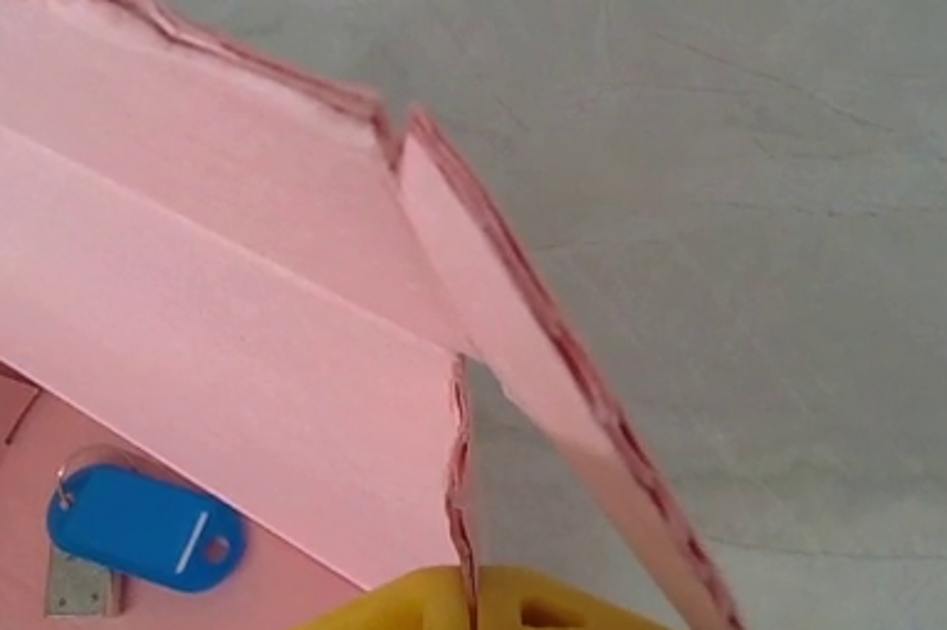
### The blue tag at [169, 534]: how wide (cm)? Leave out the unit.
2.1

### What's the physical length of the blue tag at [169, 534] (cm)? Leave out the unit.
4.6

### How far is the paper box at [16, 156] from the blue tag at [169, 534] (cm)? Leave out the unit.
12.8

### Which of these two is further from the camera: the paper box at [16, 156], the blue tag at [169, 534]?
blue tag

